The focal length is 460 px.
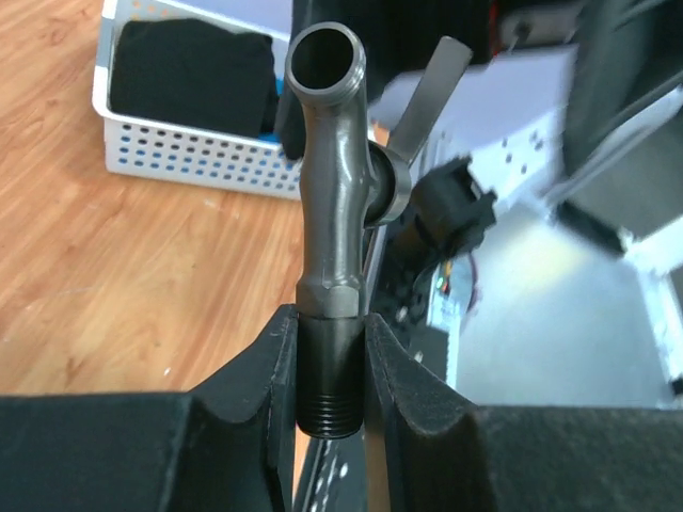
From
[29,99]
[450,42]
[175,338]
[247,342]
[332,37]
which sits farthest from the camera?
[29,99]

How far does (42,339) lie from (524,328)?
1.799 feet

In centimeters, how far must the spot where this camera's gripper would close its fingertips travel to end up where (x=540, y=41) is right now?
12.6

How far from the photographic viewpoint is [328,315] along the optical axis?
0.12 meters

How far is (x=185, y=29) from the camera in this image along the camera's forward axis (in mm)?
503

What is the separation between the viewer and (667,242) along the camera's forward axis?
2.769 feet

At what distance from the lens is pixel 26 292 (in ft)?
1.20

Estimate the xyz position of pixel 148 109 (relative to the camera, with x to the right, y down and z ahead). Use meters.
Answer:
(-0.189, -0.144, 0.449)

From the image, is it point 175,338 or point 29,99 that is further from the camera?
point 29,99

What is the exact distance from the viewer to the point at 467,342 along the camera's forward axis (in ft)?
1.83

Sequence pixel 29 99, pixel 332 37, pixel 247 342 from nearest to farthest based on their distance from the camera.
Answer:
1. pixel 332 37
2. pixel 247 342
3. pixel 29 99

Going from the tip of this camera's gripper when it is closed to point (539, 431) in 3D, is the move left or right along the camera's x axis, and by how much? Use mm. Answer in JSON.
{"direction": "right", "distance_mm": 17}

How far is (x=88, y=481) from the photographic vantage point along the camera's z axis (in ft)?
0.10

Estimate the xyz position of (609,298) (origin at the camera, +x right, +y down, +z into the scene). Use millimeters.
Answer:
(439, 69, 754)

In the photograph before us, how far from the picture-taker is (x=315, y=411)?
0.12m

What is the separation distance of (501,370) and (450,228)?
208 mm

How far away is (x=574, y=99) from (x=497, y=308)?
0.55 metres

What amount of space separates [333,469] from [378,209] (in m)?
0.33

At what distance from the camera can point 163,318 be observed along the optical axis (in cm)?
40.6

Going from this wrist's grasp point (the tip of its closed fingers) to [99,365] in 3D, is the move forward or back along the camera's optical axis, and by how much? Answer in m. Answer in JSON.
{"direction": "forward", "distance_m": 0.213}

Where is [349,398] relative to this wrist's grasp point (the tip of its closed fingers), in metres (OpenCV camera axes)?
(0.005, 0.018, -0.026)

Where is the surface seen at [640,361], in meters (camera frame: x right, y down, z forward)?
(0.453, 0.159, 0.696)

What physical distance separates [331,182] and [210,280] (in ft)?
1.16

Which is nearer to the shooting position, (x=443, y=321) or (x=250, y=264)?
(x=250, y=264)

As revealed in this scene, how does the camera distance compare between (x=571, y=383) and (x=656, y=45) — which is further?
(x=571, y=383)

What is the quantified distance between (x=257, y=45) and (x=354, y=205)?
1.573ft

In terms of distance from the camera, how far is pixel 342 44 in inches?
4.48
